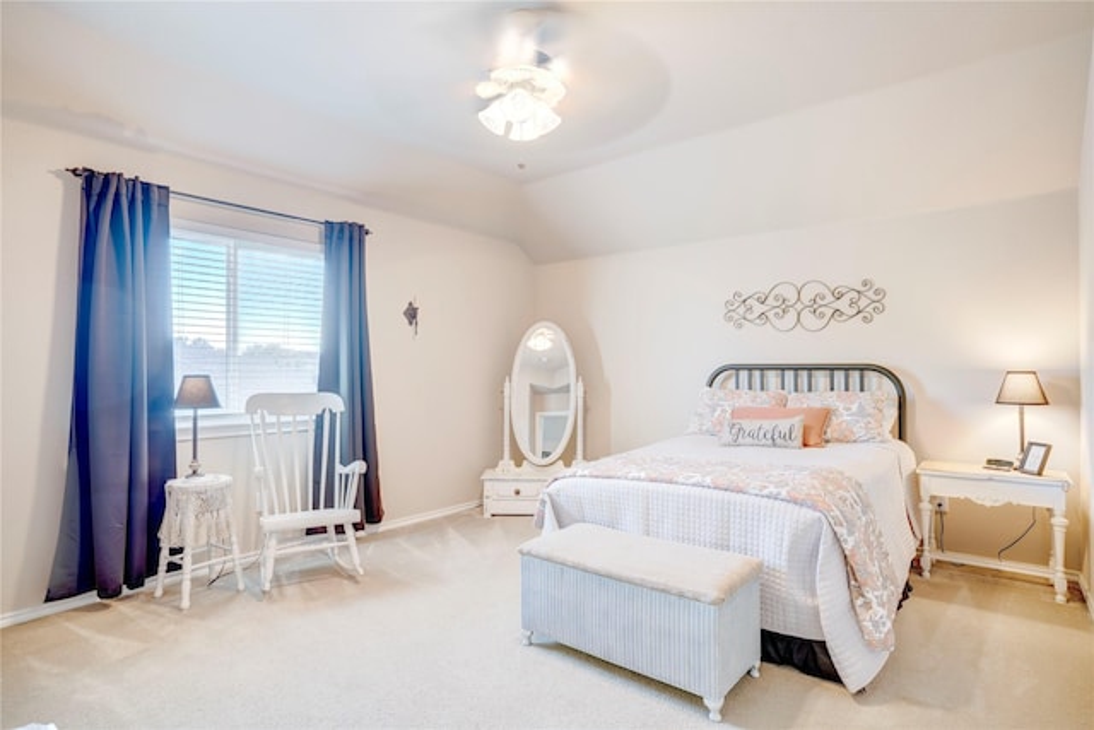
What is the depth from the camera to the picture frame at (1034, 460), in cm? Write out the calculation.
Edge pixels: (1039, 441), (1028, 474)
Real size across the view ≈ 18.0 cm
Apparent size = √((1039 - 1028)² + (474 - 441)²) = 35 px
Focal length ≈ 570 px
Distance from the camera = focal length · real size / apparent size = 570 · 18.0 / 35 = 293.1 cm
